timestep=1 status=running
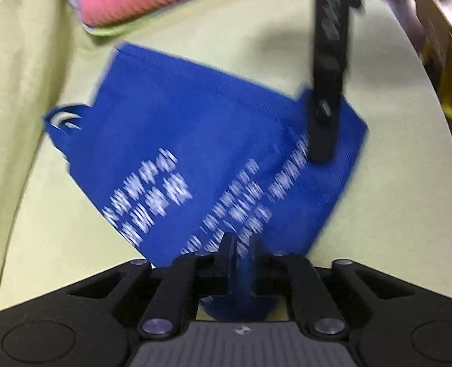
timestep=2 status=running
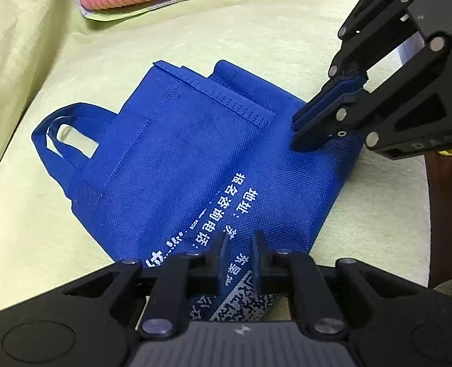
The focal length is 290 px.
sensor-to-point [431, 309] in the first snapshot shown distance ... 5.8cm
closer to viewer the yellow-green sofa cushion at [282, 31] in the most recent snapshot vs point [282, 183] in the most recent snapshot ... point [282, 183] in the most recent snapshot
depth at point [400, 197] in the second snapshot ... 16.6cm
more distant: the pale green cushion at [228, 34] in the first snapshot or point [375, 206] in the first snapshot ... the pale green cushion at [228, 34] in the first snapshot
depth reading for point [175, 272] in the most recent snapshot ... 9.2cm
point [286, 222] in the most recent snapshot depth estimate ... 16.2cm
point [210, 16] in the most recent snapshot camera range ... 35.2cm
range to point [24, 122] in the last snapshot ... 37.5cm
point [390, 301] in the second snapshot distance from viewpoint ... 6.4cm
